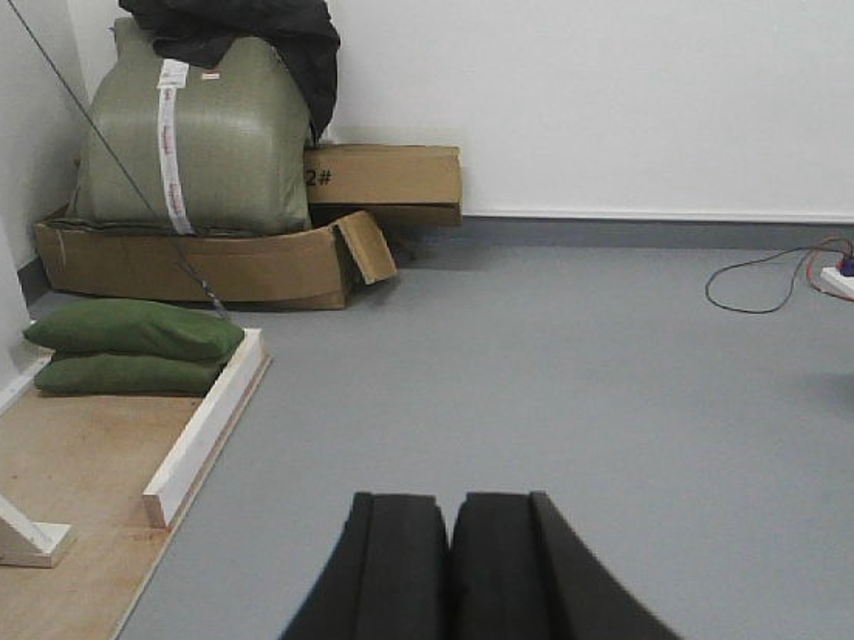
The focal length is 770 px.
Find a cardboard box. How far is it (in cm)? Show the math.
Pixel: (311, 269)
Opposite edges: (44, 268), (392, 259)
Span in pixels = sqrt((392 - 44)**2 + (268 - 259)**2) = 348 px
Physical span ~ 101.9 cm
Depth = focal length * physical span / span in pixels = 770 * 101.9 / 348 = 225.5 cm
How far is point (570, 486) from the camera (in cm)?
155.6
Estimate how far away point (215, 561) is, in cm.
137.3
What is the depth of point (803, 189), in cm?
255.3
